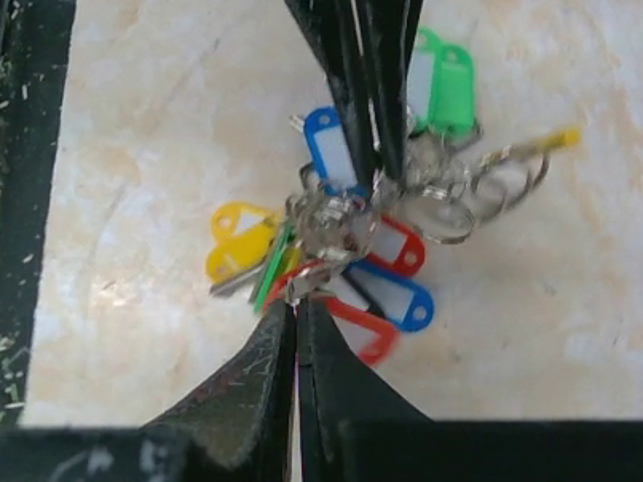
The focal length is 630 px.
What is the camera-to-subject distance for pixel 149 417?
270mm

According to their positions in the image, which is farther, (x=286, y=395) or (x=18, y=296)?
(x=18, y=296)

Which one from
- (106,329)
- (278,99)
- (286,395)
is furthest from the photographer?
(278,99)

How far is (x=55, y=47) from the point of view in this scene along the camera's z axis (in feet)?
1.026

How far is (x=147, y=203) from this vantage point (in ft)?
0.937

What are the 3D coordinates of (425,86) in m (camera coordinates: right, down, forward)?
(0.050, -0.074, 0.300)

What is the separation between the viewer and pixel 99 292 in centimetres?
27.7

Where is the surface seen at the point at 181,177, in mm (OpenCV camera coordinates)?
(-65, -29, 289)

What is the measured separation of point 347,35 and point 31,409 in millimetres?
219

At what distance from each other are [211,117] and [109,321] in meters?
0.104

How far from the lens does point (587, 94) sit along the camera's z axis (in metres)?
0.307

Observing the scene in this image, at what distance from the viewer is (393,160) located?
0.510ft

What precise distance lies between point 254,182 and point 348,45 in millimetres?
158

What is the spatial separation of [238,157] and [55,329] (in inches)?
4.41

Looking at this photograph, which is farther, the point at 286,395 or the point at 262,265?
the point at 262,265

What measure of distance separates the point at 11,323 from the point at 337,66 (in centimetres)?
22.3

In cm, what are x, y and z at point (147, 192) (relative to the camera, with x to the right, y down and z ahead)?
(-8.0, -2.2, 28.6)

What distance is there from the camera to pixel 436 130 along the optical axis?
298 millimetres

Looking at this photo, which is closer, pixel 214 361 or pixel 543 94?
pixel 214 361

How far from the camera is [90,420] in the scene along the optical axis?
26.8 cm

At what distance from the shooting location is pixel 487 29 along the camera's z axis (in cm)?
31.0

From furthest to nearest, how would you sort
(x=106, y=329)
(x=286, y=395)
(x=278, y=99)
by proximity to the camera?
1. (x=278, y=99)
2. (x=106, y=329)
3. (x=286, y=395)

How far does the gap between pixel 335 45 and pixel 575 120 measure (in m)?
0.208
